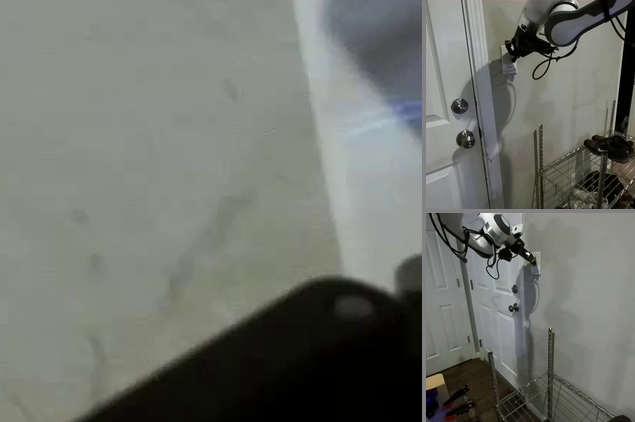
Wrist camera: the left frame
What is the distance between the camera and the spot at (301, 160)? 20.7 cm.
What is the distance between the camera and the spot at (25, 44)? 22.8 cm.
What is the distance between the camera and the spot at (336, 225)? 20.2 cm.
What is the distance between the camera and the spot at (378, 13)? 20.5 cm.
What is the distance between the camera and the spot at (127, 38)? 22.2 cm.
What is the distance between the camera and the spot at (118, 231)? 21.5 cm.
